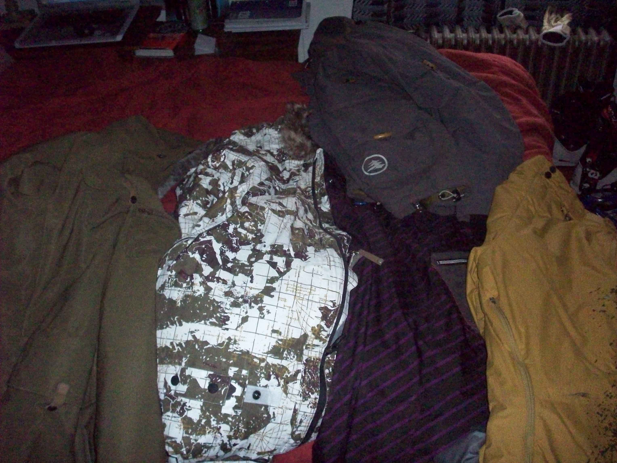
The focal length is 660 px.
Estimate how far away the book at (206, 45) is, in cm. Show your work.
Endpoints: (194, 44), (216, 44)
Real span: about 7.1 cm
Span in the image = 216 - 194 = 22 px
Distance = focal length * real span / span in the image = 660 * 7.1 / 22 = 213.0 cm
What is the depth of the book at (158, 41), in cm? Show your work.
Endpoints: (135, 55), (187, 26)
Real span: about 19.6 cm
Span in the image = sqrt((187 - 135)^2 + (55 - 26)^2) = 60 px
Distance = focal length * real span / span in the image = 660 * 19.6 / 60 = 215.6 cm
